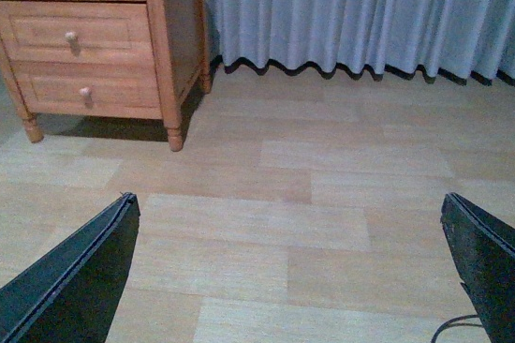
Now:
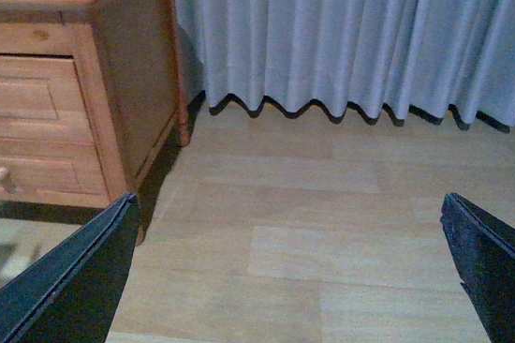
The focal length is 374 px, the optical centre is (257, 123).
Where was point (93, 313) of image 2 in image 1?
on the gripper
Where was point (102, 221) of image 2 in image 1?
on the gripper
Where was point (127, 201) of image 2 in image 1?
on the gripper
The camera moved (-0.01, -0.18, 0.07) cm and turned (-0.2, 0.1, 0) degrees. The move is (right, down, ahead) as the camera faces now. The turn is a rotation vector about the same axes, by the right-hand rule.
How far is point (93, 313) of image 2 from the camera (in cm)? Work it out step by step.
Same point in image 1: it moves with the camera, so can't triangulate
Depth ≈ 7.8 cm
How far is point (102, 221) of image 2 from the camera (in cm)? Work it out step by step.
Same point in image 1: it moves with the camera, so can't triangulate
Depth ≈ 8.5 cm
